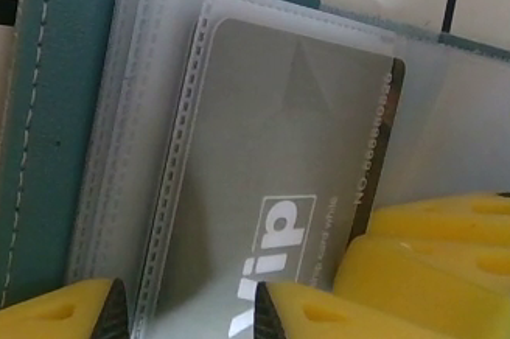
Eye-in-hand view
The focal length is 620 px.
1. To center the dark grey credit card near (294,159) on the gripper's axis, what sideways and vertical motion is required?
right: 0.018 m / up: 0.013 m
2. How far in front of the end effector tip, along its axis, is the dark grey credit card near (294,159)?
0.022 m
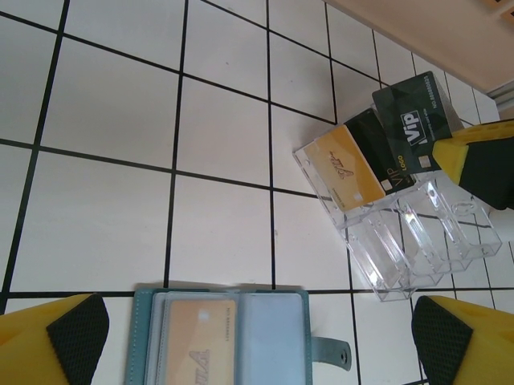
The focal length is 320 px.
3. To center the tan card near (199,330) on the gripper's axis, what sideways and vertical motion is required?
left: 0.044 m / down: 0.125 m
4. How far in front of the end effector tip, along its axis, is the dark grey card near (417,120)?
0.209 m
